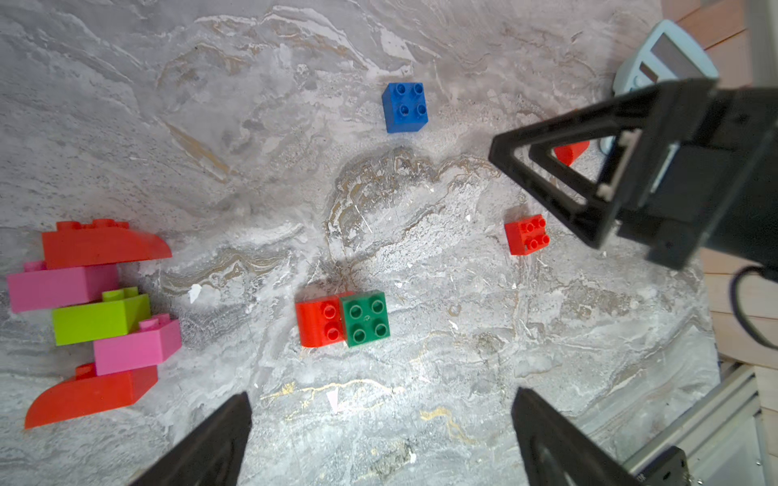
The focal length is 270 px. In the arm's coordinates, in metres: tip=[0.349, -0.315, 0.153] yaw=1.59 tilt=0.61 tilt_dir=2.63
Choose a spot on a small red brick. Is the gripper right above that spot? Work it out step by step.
Small red brick: pixel (527, 233)
Going straight down, the gripper lands at: (331, 329)
Offset right in the picture ≈ 0.190 m
Offset up in the picture ≈ 0.071 m
Picture right, in the arm's axes = (cos(yaw), sin(yaw)) = (cos(1.59), sin(1.59)) = (-0.019, 1.000)
Picture up, in the arm's axes = (-sin(yaw), cos(yaw)) = (-1.000, -0.019)
Move = offset right × picture right + offset up × picture up = 0.190 × (-0.019, 1.000) + 0.071 × (-1.000, -0.019) = (-0.075, 0.189) m
New position = tip + move = (0.349, -0.315) + (-0.075, 0.189) = (0.274, -0.126) m
Length of the move = √((-0.075)² + 0.189²) = 0.203 m
Lined up (within 0.02 m)? 0.203 ≥ 0.02, so no
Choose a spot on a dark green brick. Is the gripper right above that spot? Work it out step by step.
Dark green brick: pixel (366, 317)
Going straight down, the gripper lands at: (331, 329)
Offset right in the picture ≈ 0.022 m
Offset up in the picture ≈ 0.010 m
Picture right, in the arm's axes = (cos(yaw), sin(yaw)) = (cos(1.59), sin(1.59)) = (-0.019, 1.000)
Picture up, in the arm's axes = (-sin(yaw), cos(yaw)) = (-1.000, -0.019)
Move = offset right × picture right + offset up × picture up = 0.022 × (-0.019, 1.000) + 0.010 × (-1.000, -0.019) = (-0.010, 0.022) m
New position = tip + move = (0.349, -0.315) + (-0.010, 0.022) = (0.339, -0.293) m
Length of the move = √((-0.010)² + 0.022²) = 0.024 m
Lined up (within 0.02 m)? 0.024 ≥ 0.02, so no
